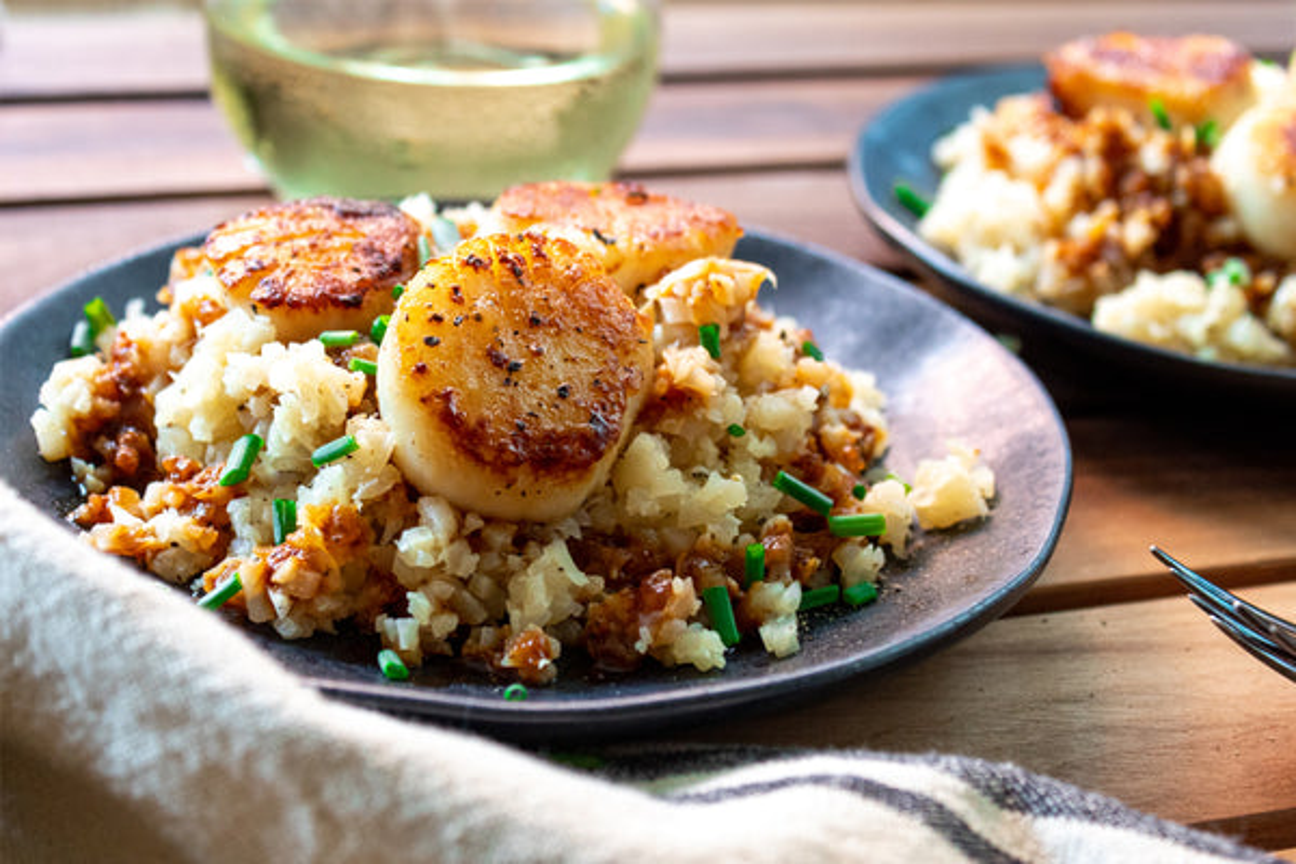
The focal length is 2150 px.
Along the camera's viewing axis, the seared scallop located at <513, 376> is 35.0 centimeters out.
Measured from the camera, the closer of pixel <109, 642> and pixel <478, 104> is pixel <109, 642>.
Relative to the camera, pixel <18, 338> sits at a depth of 39.1 centimeters.
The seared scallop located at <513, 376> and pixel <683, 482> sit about 3.6 centimeters from each other.
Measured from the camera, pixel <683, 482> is 36.4 centimeters away.
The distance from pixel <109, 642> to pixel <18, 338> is 10.4 centimeters.
